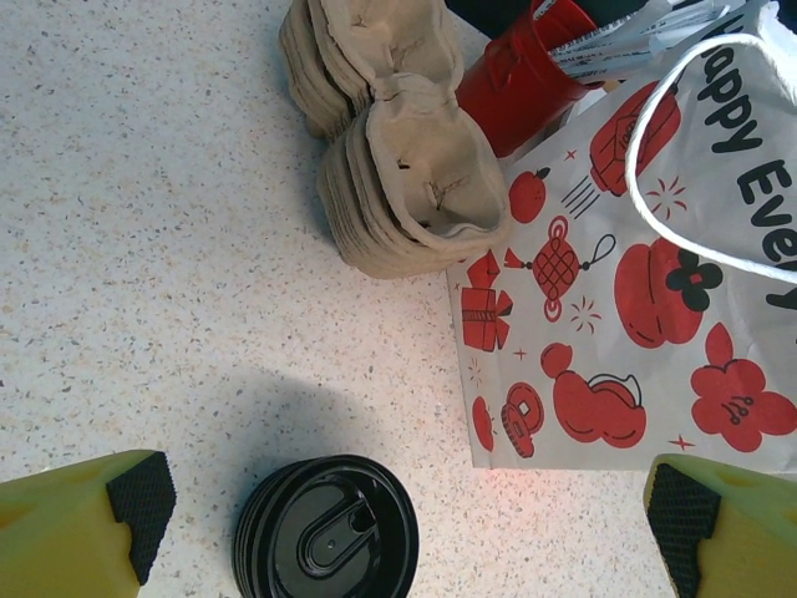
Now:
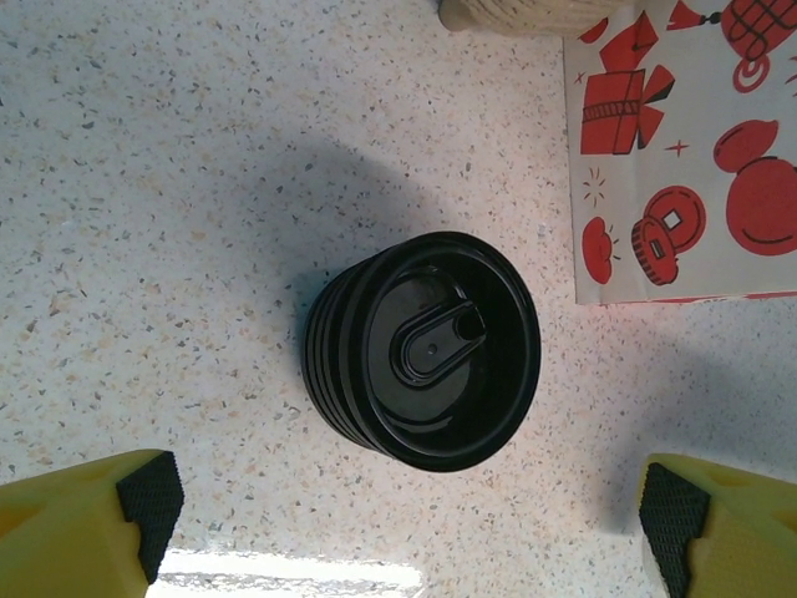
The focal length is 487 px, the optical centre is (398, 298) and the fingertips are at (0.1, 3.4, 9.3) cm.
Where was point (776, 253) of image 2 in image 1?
[587, 441]
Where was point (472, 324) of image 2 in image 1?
[364, 518]
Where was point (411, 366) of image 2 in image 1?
[314, 561]
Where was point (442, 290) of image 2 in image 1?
[340, 492]
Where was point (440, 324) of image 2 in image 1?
[338, 522]
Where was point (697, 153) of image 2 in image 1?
[532, 360]
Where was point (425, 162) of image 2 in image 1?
[334, 372]
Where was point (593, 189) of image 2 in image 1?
[475, 374]
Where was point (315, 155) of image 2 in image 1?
[244, 381]
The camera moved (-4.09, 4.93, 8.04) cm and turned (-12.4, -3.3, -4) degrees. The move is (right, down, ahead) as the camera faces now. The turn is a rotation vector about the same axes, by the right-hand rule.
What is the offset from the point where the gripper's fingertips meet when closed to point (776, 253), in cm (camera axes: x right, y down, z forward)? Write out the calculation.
Match in image 1: (587, 441)
Lens distortion: small
Without the rotation = (587, 441) rotated by (12.4, 3.3, 4) degrees = (605, 347)
Parallax in x = 605 − 776 = -171 px
Pixels from centre = 605 − 398 = 207 px
Depth = (focal length × move right − pixels from centre × move ahead) / parallax = (487 × (-4.09) − 207 × 8.04) / (-171) = (-1991.83 − 1664.28) / (-171) = -3656.11 / (-171) = 21.4 cm
Right of the camera ≈ 16.9 cm
Down from the camera ≈ -2.0 cm
From the fingertips = (right, down, depth) − fingertips = (16.9, -2.0, 21.4) − (0.1, 3.4, 9.3) = (16.8, -5.4, 12.1) cm
Would closing now pinch that exact spot? no
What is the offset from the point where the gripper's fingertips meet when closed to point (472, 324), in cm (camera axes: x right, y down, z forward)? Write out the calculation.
Match in image 1: (364, 518)
Lens distortion: small
Without the rotation = (364, 518) rotated by (12.4, 3.3, 4) degrees = (383, 399)
Parallax in x = 383 − 472 = -89 px
Pixels from centre = 383 − 398 = -15 px
Depth = (focal length × move right − pixels from centre × move ahead) / parallax = (487 × (-4.09) − (-15) × 8.04) / (-89) = (-1991.83 − (-120.6)) / (-89) = -1871.23 / (-89) = 21.0 cm
Right of the camera = (x − centre x) × depth / focal length = (472 − 398) × 21.0 / 487 = 3.2 cm
Down from the camera = (y − centre y) × depth / focal length = (324 − 298) × 21.0 / 487 = 1.1 cm
From the fingertips = (right, down, depth) − fingertips = (3.2, 1.1, 21.0) − (0.1, 3.4, 9.3) = (3.1, -2.3, 11.7) cm
Would closing now pinch that exact spot? no
